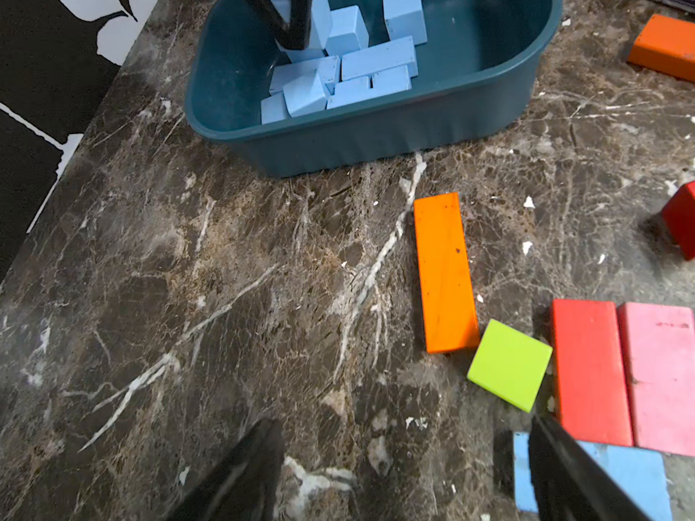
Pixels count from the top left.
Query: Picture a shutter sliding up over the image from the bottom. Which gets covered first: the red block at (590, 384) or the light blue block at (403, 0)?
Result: the red block
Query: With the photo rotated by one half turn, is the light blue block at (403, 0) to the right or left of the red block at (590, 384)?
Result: right
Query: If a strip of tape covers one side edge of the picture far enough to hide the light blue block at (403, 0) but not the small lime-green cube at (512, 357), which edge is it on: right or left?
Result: left
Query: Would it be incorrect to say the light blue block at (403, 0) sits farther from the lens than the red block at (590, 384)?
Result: no
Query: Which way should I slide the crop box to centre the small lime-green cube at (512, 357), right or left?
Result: right
